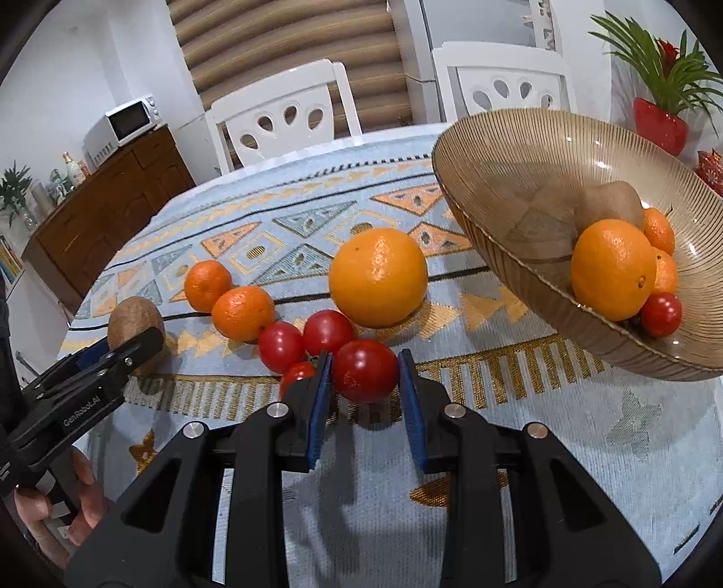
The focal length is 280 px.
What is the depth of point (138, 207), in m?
1.09
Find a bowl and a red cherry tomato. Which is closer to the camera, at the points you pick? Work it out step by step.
Bowl: pixel (513, 172), depth ≈ 20.6 cm
Red cherry tomato: pixel (327, 329), depth ≈ 14.4 cm
Comparison: 14.4 < 20.6
Closer: red cherry tomato
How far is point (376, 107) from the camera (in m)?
1.43
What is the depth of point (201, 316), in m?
0.21
